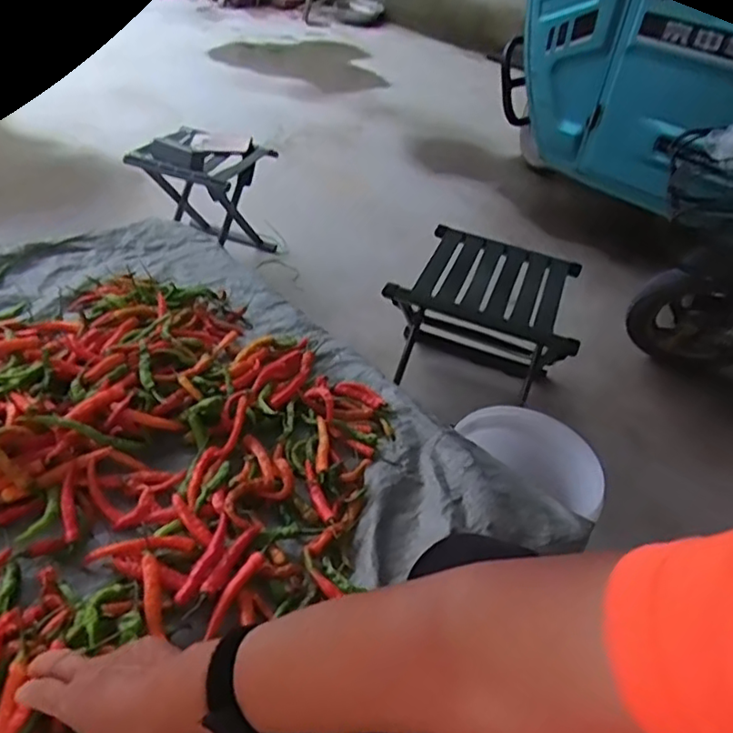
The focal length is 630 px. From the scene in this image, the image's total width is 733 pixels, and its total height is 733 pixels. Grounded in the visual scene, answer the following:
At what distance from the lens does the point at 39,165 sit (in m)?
2.12

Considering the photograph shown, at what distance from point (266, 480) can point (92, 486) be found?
0.631ft

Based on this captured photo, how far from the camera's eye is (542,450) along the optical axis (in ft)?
3.63

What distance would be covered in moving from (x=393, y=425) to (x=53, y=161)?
179.0 centimetres

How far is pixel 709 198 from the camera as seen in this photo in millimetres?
1507

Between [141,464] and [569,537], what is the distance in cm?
54.9

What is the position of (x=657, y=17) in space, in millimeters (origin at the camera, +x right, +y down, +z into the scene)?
(661, -791, 1430)

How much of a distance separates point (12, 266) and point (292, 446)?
0.59 metres

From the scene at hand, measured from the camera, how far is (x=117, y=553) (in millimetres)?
636

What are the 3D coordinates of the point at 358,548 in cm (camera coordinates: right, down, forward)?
(-0.9, 21.0, 72.5)

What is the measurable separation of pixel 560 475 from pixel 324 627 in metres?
0.83

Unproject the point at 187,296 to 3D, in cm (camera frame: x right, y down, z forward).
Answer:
(-29.4, -11.6, 103.7)

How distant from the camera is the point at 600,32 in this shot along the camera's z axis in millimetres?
1570

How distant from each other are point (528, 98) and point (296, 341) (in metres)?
1.35

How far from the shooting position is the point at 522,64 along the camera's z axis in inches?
76.76

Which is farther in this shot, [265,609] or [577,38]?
[577,38]

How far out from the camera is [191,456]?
785mm

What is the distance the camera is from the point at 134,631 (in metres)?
0.57

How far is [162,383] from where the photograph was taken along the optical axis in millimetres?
844

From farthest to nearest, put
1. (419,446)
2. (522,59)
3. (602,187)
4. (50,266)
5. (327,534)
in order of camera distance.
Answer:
(602,187), (522,59), (50,266), (419,446), (327,534)

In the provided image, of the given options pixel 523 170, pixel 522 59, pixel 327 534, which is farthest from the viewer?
pixel 523 170

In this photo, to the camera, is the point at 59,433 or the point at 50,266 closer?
the point at 59,433

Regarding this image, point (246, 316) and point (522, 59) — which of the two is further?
point (522, 59)
